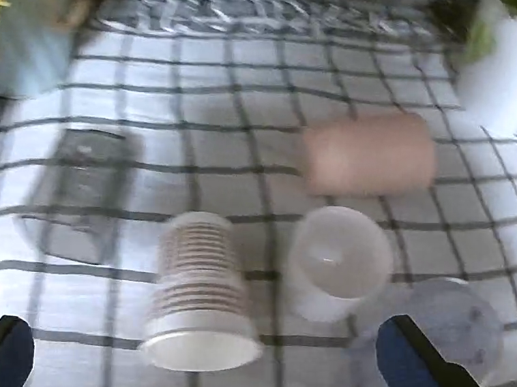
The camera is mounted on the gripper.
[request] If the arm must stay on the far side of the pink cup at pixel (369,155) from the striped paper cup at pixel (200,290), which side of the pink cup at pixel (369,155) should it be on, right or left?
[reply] Right
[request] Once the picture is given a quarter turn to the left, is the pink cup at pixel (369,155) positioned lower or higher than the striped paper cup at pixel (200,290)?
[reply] Higher
